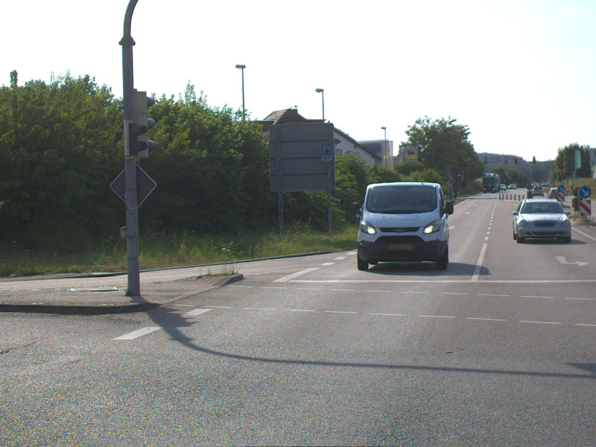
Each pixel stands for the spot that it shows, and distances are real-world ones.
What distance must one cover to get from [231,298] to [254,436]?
12.0 metres

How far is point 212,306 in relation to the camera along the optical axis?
18.8 meters

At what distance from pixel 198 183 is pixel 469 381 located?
34628 millimetres

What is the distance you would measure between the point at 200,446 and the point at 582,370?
4780 mm

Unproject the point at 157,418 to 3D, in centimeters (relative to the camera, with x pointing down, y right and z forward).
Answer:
(139, -101, 914)

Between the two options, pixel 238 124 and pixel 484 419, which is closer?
pixel 484 419

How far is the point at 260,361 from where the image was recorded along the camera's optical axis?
1236 cm

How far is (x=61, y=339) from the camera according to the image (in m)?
14.5

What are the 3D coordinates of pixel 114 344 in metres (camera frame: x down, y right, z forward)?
(1.31, -2.00, 13.98)

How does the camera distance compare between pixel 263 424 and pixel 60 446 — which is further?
pixel 263 424

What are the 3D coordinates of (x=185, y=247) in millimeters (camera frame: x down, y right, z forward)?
(708, -3281, 37280)

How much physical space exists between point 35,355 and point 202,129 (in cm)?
3231

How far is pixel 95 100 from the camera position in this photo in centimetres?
4359

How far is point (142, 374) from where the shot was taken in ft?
37.5

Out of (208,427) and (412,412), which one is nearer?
(208,427)

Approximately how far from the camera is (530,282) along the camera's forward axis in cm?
2364

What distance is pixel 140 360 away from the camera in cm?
1257

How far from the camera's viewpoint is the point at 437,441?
26.8ft

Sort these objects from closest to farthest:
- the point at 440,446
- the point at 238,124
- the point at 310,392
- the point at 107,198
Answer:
1. the point at 440,446
2. the point at 310,392
3. the point at 107,198
4. the point at 238,124

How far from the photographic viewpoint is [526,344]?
13.7 m

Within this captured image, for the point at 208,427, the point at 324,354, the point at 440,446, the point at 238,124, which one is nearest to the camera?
the point at 440,446

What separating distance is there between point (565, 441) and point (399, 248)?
19385mm

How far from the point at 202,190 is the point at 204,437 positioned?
123 ft
